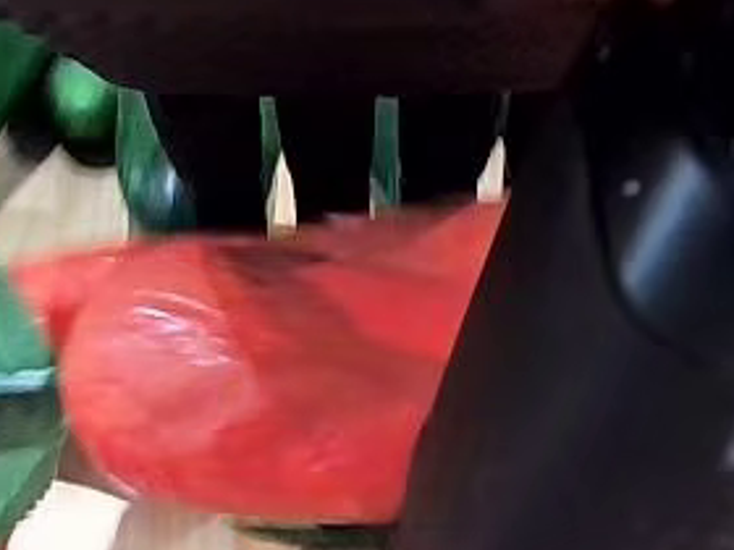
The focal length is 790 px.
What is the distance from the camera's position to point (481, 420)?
62 millimetres

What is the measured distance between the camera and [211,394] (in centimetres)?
9.4

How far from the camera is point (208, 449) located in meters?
0.09

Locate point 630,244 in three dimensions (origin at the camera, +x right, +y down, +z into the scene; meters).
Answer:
(0.016, -0.002, 0.049)

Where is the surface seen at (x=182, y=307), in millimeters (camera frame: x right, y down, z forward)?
(-23, 4, 99)

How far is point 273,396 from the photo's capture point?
0.306 ft

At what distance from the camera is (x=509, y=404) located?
0.192 feet

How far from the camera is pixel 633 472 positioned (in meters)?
0.05

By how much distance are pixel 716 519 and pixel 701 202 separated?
23mm

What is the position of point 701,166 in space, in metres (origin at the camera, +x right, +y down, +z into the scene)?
(0.019, -0.006, 0.046)

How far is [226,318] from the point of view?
9.8 cm

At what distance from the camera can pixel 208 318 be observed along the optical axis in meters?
0.10

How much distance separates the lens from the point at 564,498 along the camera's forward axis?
57mm
